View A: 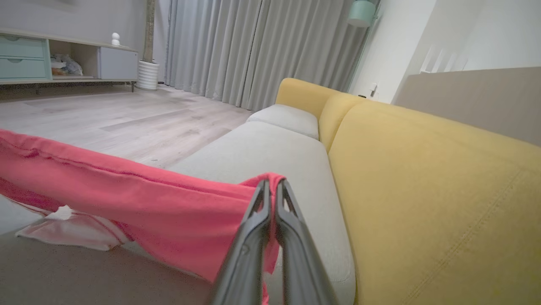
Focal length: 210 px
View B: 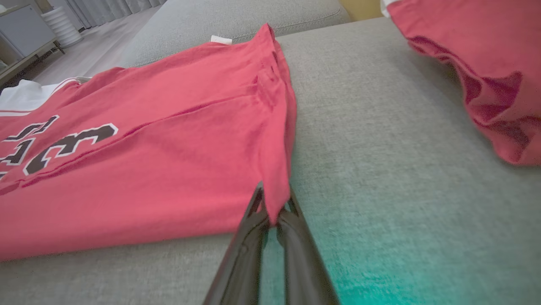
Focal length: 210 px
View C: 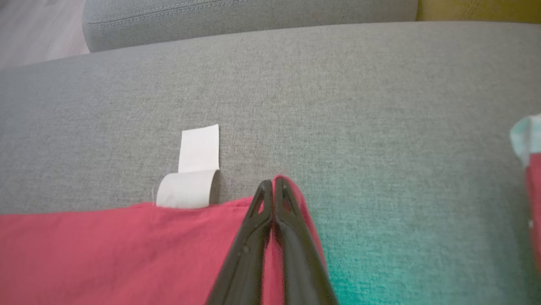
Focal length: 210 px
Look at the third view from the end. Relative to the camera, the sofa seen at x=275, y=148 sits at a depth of 0.9 m.
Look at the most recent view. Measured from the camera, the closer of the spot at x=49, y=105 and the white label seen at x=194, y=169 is the white label seen at x=194, y=169.
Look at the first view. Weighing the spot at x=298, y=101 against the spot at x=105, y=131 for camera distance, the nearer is the spot at x=105, y=131.
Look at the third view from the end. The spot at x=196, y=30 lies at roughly 3.3 m from the camera.
